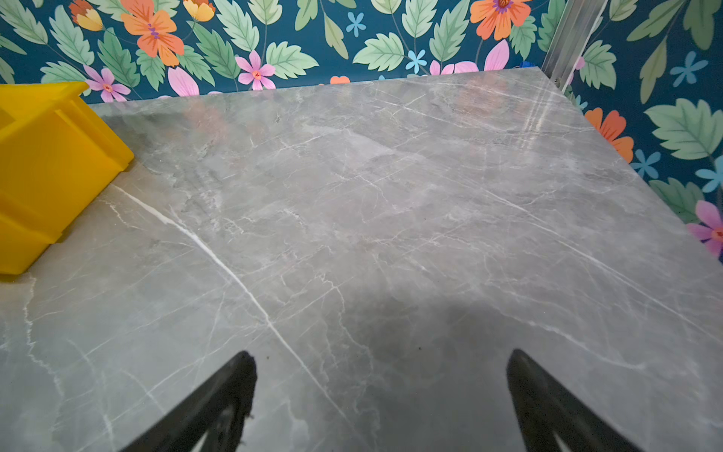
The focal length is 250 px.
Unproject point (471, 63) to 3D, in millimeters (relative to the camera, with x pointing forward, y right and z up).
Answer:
(381, 143, 218)

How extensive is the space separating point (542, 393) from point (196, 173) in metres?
0.334

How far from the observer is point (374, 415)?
0.139 meters

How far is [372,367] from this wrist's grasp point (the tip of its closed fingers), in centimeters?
6.8

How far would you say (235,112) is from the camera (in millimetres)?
354

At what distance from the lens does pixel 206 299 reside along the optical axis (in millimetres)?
187

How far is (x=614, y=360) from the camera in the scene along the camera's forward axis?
14.6 centimetres

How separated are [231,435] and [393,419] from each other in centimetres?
9.2

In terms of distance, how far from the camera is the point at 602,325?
158 mm

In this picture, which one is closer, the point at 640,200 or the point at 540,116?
the point at 640,200

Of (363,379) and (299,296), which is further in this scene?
(299,296)

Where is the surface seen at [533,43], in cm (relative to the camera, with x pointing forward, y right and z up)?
(36.5, 22.7, 23.6)

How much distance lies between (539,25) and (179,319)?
514mm

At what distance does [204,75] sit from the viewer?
392 millimetres

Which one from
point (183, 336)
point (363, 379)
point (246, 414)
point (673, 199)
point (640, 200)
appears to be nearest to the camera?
point (246, 414)

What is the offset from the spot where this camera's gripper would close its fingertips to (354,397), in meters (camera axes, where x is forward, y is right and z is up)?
(0.050, -0.011, -0.045)

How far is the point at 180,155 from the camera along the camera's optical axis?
0.985ft

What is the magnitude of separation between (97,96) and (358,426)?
60.3 centimetres

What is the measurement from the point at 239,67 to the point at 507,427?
0.489m

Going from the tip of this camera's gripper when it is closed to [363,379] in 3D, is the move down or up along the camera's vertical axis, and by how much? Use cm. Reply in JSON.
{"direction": "down", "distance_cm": 3.9}

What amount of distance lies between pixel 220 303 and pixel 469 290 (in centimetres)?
17.9

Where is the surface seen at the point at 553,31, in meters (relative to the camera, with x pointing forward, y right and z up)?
(0.357, 0.249, 0.246)

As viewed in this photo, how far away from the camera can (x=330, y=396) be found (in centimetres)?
14.6

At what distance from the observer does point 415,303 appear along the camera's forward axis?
0.174 m

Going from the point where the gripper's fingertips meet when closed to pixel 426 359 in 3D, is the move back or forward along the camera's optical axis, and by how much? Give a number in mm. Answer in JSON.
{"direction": "forward", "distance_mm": 59}

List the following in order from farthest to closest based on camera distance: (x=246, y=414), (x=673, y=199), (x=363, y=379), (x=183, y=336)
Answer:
1. (x=673, y=199)
2. (x=183, y=336)
3. (x=363, y=379)
4. (x=246, y=414)

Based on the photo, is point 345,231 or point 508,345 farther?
point 345,231
